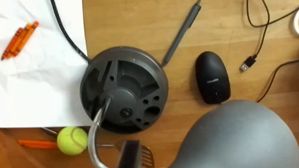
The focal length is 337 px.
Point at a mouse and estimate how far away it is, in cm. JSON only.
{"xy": [213, 78], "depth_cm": 63.9}
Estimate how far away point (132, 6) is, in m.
0.61
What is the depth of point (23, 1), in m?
0.61
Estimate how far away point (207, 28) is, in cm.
62.5
